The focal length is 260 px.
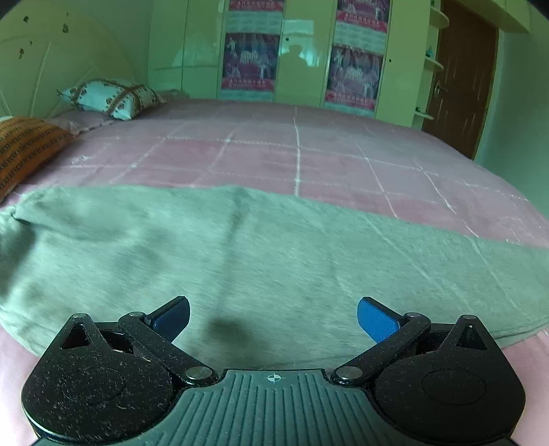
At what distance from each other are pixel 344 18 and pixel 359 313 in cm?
191.5

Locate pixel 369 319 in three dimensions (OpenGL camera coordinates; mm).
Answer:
(47, -44, -115)

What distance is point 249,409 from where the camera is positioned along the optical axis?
4.7cm

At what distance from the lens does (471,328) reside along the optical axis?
0.068 m

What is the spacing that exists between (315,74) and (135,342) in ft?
6.246

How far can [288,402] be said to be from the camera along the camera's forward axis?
0.050 meters

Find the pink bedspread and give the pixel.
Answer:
(295, 154)

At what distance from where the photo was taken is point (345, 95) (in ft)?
5.137

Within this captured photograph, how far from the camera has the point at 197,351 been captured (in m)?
0.139

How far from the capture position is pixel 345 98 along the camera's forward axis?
157.4 cm

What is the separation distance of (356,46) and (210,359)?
1.885 metres

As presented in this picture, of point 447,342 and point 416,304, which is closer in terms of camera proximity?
point 447,342

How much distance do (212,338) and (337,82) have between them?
6.021 feet

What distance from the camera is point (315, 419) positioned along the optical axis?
0.145 ft

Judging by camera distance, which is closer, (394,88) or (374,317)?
(374,317)

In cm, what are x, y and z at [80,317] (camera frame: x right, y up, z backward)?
(-7.6, -3.4, -7.4)

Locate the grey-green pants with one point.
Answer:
[261,254]

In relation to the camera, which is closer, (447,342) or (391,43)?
(447,342)

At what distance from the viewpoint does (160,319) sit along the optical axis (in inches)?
3.68

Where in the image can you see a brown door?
(460, 75)

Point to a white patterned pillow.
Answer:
(110, 98)

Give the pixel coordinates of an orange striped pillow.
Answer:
(24,148)
